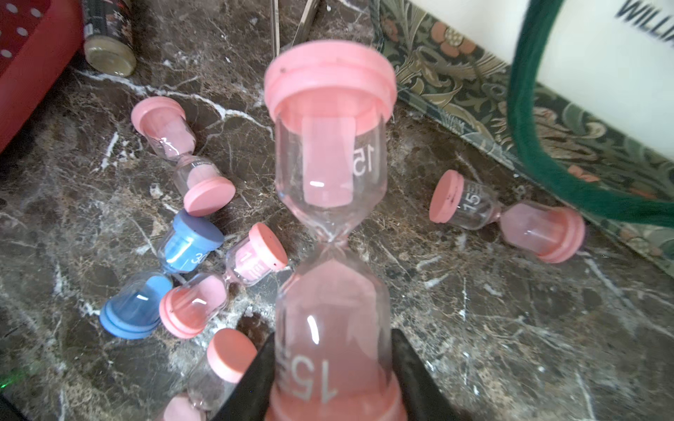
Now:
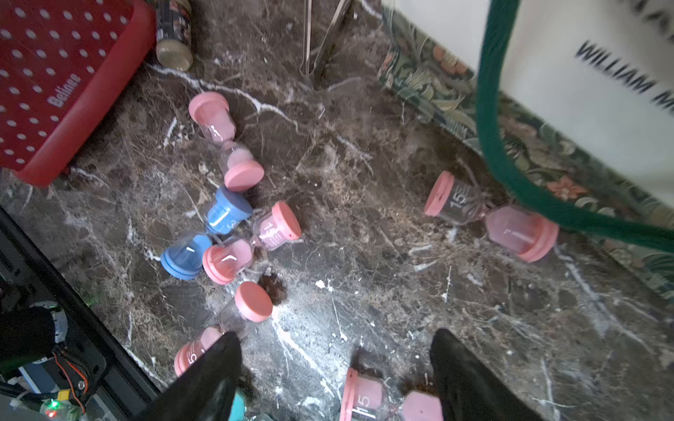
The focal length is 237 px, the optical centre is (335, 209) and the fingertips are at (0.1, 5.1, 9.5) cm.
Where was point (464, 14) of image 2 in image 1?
out of view
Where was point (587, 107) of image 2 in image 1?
[630, 77]
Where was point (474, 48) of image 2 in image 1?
[486, 19]
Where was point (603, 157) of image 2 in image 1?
[642, 136]
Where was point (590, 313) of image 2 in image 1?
[617, 311]
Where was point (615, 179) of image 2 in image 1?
[653, 160]
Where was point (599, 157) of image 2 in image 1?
[636, 137]
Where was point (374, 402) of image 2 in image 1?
out of view
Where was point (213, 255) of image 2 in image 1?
[175, 301]
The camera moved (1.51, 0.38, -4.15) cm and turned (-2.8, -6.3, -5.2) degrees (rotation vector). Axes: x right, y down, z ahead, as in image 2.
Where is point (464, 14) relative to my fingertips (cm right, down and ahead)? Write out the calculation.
In image 1: out of view, so can't triangulate
Depth ≈ 15.3 cm
Right of the camera ≈ 8.4 cm
Down from the camera ≈ -11.8 cm
From the fingertips = (right, down, depth) − fingertips = (8.4, -11.8, 15.3) − (0.1, 5.1, 9.5) = (8.3, -16.9, 5.8) cm
If I closed now, would that point be between the fingertips? no
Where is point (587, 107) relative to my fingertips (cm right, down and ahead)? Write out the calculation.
In image 1: (630, 77)
Lens distortion: small
Corrected for the turn = (630, 77) rotated by (2.8, 6.3, 5.2) degrees = (733, 71)
Parallax in x = 733 − 587 = 146 px
Pixels from centre = 733 − 335 = 398 px
Depth = (focal length × move right − pixels from centre × move ahead) ÷ parallax = (237 × 1.51 − 398 × (-4.15)) ÷ 146 = (357.87 − (-1651.7)) ÷ 146 = 2009.57 ÷ 146 = 13.8 cm
Right of the camera ≈ 14.8 cm
Down from the camera ≈ -5.5 cm
From the fingertips = (right, down, depth) − fingertips = (14.8, -5.5, 13.8) − (0.1, 5.1, 9.5) = (14.7, -10.6, 4.3) cm
If I closed now, would that point be between the fingertips? no
